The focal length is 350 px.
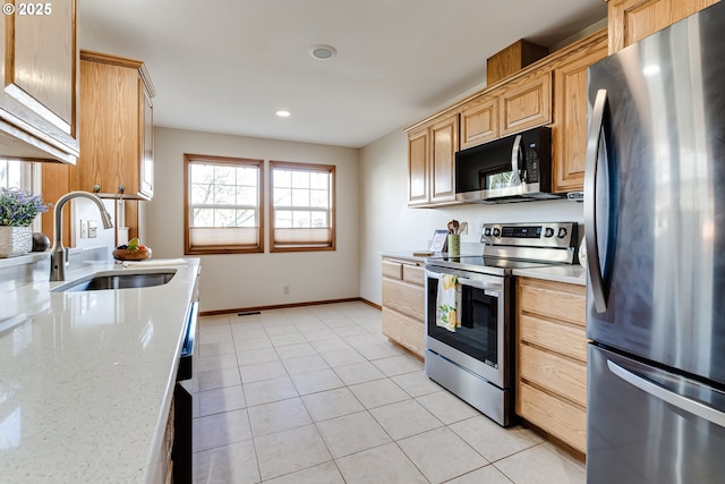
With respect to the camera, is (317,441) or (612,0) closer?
(612,0)

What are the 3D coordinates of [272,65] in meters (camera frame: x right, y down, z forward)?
(-0.69, -1.36, 2.69)

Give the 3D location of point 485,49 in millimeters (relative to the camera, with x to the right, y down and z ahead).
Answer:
(870, -1363, 2471)

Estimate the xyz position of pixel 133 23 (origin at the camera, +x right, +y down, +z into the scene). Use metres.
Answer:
(-1.41, -1.34, 2.14)

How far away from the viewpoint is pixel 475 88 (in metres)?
3.13

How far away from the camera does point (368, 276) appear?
5.24 metres

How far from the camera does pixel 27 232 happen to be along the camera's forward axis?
1.50 m

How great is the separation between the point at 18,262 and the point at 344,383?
1989mm

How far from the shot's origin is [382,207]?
4844 mm

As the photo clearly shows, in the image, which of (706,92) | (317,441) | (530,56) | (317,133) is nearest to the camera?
(706,92)

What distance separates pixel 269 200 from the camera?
16.2 feet

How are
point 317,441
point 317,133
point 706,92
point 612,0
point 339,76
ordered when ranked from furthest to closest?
1. point 317,133
2. point 339,76
3. point 317,441
4. point 612,0
5. point 706,92

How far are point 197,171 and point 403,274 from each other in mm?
3177

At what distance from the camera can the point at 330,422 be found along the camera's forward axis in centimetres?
210

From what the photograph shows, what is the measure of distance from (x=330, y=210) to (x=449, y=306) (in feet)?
10.8

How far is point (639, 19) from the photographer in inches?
53.9

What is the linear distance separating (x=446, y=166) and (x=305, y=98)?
1510mm

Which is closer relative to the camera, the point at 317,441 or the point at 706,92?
the point at 706,92

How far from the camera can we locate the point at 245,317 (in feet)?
14.8

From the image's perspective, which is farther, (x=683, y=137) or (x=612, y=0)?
(x=612, y=0)

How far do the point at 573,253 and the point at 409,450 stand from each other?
5.10 ft

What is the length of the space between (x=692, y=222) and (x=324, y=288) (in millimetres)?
4623

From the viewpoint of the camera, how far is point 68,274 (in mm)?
1738
